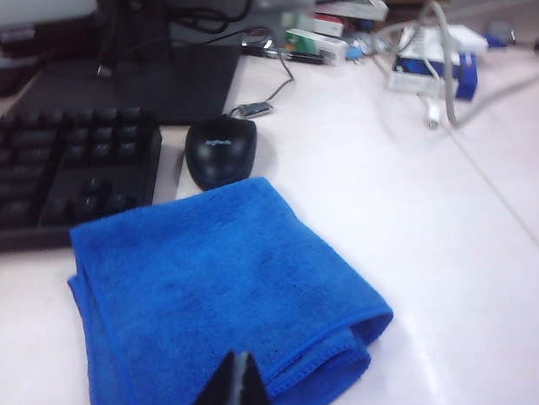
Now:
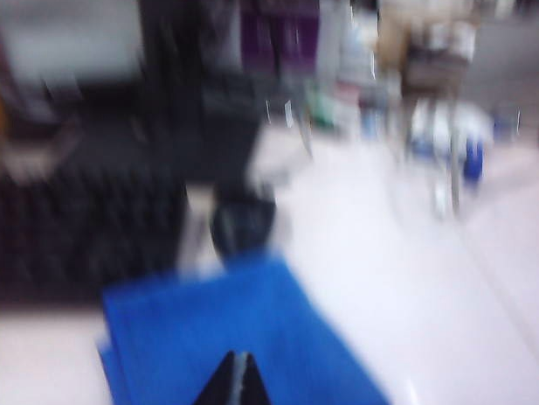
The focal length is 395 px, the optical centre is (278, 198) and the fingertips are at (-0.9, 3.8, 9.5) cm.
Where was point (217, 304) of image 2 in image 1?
[195, 227]
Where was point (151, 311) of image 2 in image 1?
[123, 240]
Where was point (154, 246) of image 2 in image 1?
[125, 183]
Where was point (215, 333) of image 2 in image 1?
[195, 257]
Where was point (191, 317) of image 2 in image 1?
[169, 245]
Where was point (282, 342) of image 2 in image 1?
[269, 258]
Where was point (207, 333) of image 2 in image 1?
[187, 258]
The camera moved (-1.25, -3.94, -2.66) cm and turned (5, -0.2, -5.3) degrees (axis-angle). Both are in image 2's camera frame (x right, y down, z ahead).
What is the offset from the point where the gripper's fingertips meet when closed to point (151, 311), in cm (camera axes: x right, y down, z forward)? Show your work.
In image 1: (123, 240)
Lens distortion: small
Corrected for the turn = (123, 240) rotated by (-5, 0.2, 5.3) degrees = (118, 260)
Disparity in y = 260 − 311 = -51 px
Pixels from centre = 260 − 198 = 62 px
Depth = (focal length × move down − pixels from centre × move ahead) ÷ disparity = (395 × (-3.94) − 62 × (-2.66)) ÷ (-51) = (-1556.3 − (-164.92)) ÷ (-51) = -1391.38 ÷ (-51) = 27.3 cm
Right of the camera = (x − centre x) × depth ÷ focal length = (151 − 278) × 27.3 ÷ 395 = -8.8 cm
Down from the camera = (y − centre y) × depth ÷ focal length = (311 − 198) × 27.3 ÷ 395 = 7.8 cm
From the fingertips = (right, down, depth) − fingertips = (-8.8, 7.8, 27.3) − (-0.9, 3.8, 9.5) = (-7.9, 4.0, 17.8) cm
If I closed now, would that point be between the fingertips? no
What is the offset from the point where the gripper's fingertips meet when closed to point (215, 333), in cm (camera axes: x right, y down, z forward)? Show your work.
In image 1: (195, 257)
Lens distortion: small
Corrected for the turn = (195, 257) rotated by (-5, 0.2, 5.3) degrees = (188, 285)
Disparity in y = 285 − 333 = -48 px
Pixels from centre = 285 − 198 = 87 px
Depth = (focal length × move down − pixels from centre × move ahead) ÷ disparity = (395 × (-3.94) − 87 × (-2.66)) ÷ (-48) = (-1556.3 − (-231.42)) ÷ (-48) = -1324.88 ÷ (-48) = 27.6 cm
Right of the camera = (x − centre x) × depth ÷ focal length = (215 − 278) × 27.6 ÷ 395 = -4.4 cm
Down from the camera = (y − centre y) × depth ÷ focal length = (333 − 198) × 27.6 ÷ 395 = 9.4 cm
From the fingertips = (right, down, depth) − fingertips = (-4.4, 9.4, 27.6) − (-0.9, 3.8, 9.5) = (-3.5, 5.6, 18.1) cm
If I closed now, would that point be between the fingertips? no
